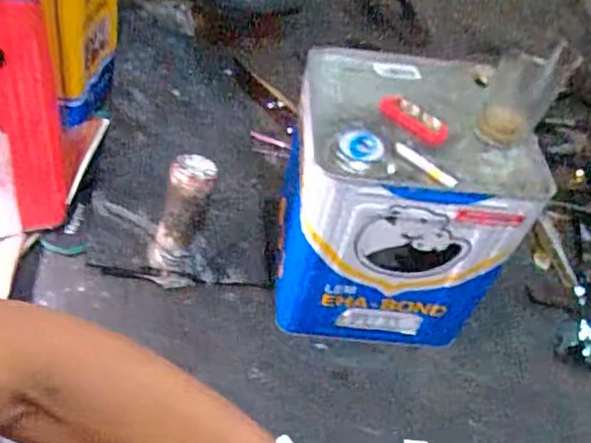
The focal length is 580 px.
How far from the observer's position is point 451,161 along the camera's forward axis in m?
0.59

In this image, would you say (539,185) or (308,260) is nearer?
(539,185)

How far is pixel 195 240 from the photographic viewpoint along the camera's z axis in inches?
27.41

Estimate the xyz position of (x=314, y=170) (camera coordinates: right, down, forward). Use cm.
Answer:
(1.7, -4.6, 55.8)

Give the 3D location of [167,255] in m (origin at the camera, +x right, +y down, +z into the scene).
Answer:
(-0.160, 0.043, 0.707)

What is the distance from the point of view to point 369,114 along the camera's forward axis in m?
0.63

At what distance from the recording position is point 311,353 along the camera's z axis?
0.71 metres

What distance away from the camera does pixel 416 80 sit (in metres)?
0.69

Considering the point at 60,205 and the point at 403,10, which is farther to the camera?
the point at 403,10

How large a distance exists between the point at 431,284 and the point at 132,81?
0.65m

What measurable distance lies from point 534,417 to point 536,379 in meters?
0.06

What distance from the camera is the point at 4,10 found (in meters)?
0.56

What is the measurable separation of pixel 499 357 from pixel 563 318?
0.457ft

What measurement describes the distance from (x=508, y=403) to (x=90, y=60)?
81.3cm

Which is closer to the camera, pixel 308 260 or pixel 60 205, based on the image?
pixel 308 260

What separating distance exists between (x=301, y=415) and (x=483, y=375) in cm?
23.3

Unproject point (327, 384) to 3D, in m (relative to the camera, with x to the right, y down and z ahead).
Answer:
(0.038, 0.197, 0.680)

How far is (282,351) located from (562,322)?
0.39 metres

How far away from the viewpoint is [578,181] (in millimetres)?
1005

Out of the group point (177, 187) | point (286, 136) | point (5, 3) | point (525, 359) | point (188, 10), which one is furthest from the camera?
point (188, 10)

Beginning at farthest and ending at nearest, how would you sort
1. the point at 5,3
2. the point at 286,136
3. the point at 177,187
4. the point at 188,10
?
the point at 188,10 > the point at 286,136 > the point at 177,187 > the point at 5,3

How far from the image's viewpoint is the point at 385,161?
0.56 m

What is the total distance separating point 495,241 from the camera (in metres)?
0.61
